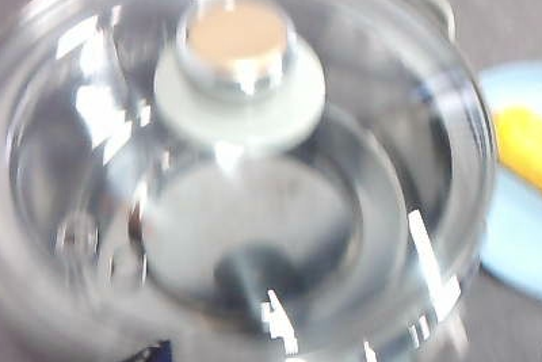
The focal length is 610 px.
Turning the picture 90 degrees anticlockwise into portrait, which half would hold the yellow corn, the bottom or top?
Top

Which way should the gripper drift, left or right, to steer clear of the yellow corn?
Left

Which of the gripper's sides, left or right, faces away from the lid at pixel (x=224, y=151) from the wrist camera's view?
Right

